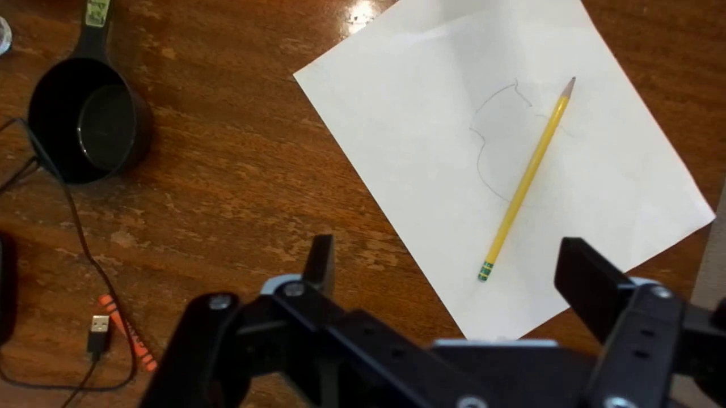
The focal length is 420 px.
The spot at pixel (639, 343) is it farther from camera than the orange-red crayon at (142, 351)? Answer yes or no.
no
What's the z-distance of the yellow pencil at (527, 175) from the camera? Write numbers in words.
thirty-three centimetres
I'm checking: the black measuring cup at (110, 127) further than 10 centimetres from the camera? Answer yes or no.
yes
